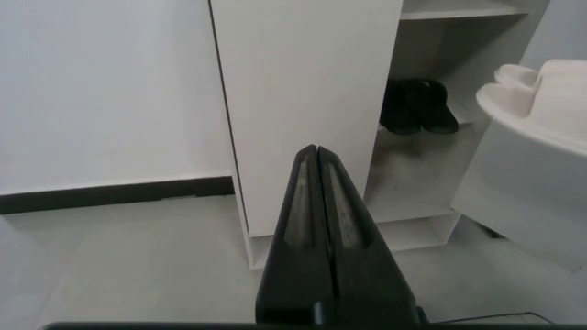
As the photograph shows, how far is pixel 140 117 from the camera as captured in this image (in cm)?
69.4

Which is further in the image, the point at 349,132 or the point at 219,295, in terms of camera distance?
the point at 219,295

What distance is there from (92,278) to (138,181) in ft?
0.85

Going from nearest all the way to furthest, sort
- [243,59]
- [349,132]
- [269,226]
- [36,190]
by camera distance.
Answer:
[243,59] → [349,132] → [269,226] → [36,190]

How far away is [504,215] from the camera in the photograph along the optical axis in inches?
23.06

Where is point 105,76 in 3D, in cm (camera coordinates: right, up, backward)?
(-39.5, 19.6, -62.1)

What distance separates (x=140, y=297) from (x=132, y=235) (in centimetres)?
18.4

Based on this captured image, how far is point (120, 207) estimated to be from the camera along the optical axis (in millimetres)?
830

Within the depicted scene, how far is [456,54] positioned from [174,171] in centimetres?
73.4

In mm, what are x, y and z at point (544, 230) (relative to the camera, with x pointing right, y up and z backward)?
(463, -112, -545)

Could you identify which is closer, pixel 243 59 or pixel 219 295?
pixel 243 59

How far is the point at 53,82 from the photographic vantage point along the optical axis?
24.13 inches

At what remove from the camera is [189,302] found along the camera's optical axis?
64.3 centimetres

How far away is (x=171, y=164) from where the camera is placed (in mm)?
794

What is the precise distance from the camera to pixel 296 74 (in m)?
0.41

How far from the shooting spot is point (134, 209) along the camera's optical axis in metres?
0.83

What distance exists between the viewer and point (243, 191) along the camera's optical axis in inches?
21.43

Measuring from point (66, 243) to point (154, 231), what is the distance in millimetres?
214

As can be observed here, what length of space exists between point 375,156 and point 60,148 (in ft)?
2.59

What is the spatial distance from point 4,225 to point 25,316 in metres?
0.32

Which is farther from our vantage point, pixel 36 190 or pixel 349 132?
pixel 36 190

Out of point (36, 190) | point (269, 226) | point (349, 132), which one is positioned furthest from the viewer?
point (36, 190)

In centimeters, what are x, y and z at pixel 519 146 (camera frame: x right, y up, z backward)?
(39.3, 4.1, -51.3)
